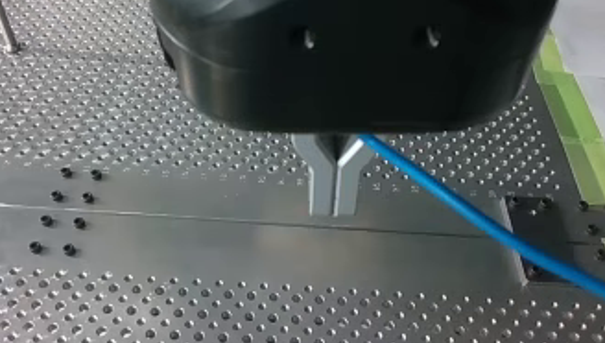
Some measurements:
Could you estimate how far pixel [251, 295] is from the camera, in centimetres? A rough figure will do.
Roughly 49cm.
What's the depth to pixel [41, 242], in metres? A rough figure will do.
The camera is 0.51m from pixel [41, 242].
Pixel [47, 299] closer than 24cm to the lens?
No
